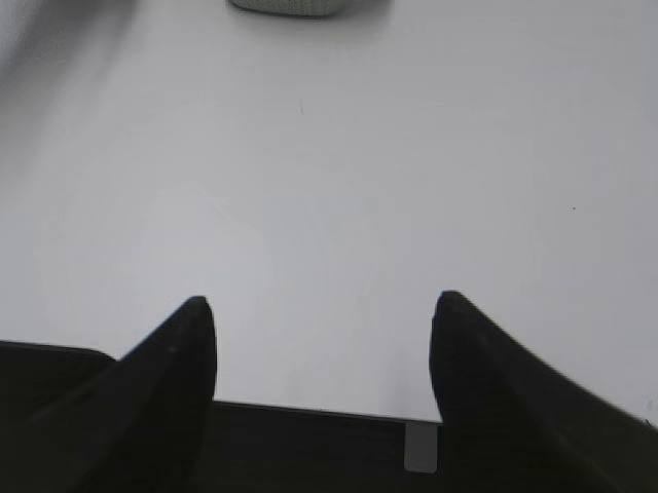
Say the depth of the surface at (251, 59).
17.1 inches from the camera.
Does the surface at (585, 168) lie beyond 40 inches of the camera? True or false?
False
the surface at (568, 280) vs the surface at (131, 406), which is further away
The surface at (568, 280), by depth.
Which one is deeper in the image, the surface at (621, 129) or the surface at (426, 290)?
The surface at (621, 129), by depth.
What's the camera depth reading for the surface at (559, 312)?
About 12.9 inches.
